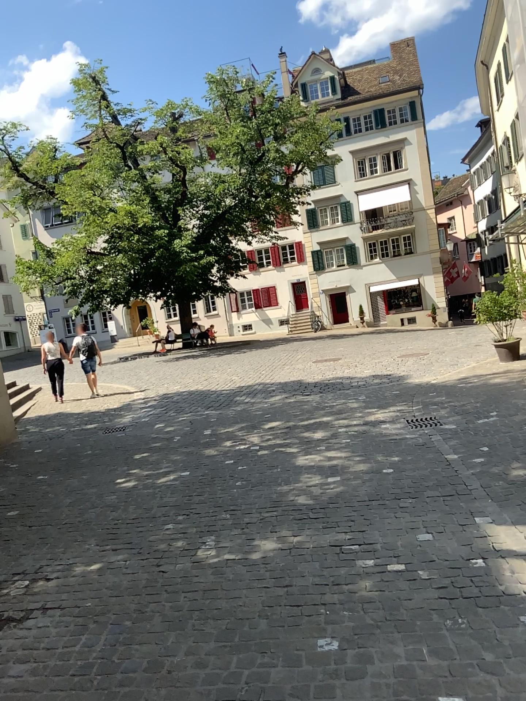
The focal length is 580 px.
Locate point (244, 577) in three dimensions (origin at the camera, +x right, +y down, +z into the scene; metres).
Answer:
(-0.11, 1.30, 3.31)

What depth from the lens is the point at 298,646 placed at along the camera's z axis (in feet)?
8.50

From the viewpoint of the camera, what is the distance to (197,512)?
4.55 m

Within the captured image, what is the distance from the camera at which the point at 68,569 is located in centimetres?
372

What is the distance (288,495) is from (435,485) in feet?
3.80

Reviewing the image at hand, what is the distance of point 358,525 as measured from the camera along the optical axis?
12.8 feet

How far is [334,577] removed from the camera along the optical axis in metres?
3.19

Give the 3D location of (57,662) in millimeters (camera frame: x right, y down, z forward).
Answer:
(-951, 1448, 2691)

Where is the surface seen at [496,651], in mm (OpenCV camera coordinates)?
(947, 1239, 2385)

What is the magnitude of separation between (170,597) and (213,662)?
0.70 meters

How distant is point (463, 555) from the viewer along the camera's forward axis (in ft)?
10.7

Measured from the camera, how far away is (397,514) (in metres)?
4.01

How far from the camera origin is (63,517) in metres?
4.76

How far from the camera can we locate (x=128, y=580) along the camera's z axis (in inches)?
136
